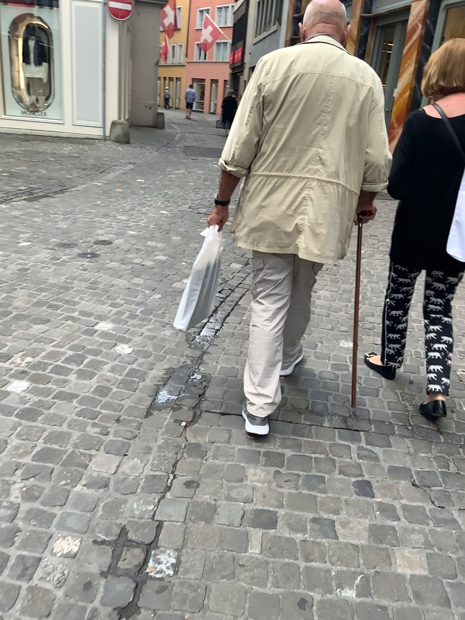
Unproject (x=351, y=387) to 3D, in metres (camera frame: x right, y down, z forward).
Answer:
(0.58, 0.41, 2.52)

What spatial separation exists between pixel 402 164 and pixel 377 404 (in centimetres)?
106

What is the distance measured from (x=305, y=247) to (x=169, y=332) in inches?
51.8

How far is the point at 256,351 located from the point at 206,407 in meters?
0.41

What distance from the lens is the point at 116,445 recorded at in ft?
6.57

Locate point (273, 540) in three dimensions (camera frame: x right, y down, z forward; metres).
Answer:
(0.13, 0.74, 1.62)

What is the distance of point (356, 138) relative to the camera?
1.90m

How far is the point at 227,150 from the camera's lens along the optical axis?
1.94 metres

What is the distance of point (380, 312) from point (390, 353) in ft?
0.68

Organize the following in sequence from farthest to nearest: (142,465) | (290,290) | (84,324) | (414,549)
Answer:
(84,324) > (290,290) > (142,465) > (414,549)

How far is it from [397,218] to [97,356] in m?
1.59

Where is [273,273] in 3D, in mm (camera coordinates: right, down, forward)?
(169, -119, 2082)

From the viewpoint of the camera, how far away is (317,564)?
154cm

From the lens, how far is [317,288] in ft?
12.7

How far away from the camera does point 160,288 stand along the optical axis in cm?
363

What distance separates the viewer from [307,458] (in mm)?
2002

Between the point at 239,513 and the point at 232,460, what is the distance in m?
0.27

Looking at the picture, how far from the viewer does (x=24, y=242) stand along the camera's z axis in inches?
169

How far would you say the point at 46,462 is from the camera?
187 cm

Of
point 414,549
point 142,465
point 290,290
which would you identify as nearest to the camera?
point 414,549

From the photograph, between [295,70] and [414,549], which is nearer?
[414,549]

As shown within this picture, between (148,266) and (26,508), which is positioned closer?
(26,508)

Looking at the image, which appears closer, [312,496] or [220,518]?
[220,518]
